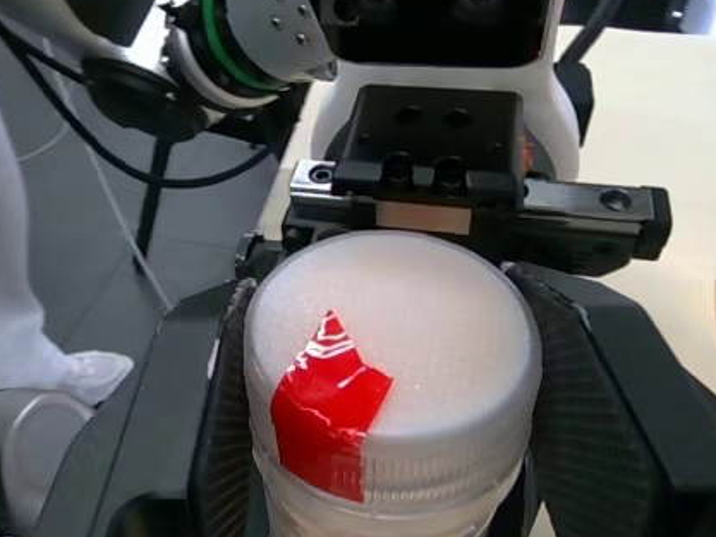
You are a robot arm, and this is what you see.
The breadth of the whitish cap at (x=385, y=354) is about 3 centimeters.
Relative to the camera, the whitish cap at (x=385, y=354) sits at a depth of 8 centimeters.
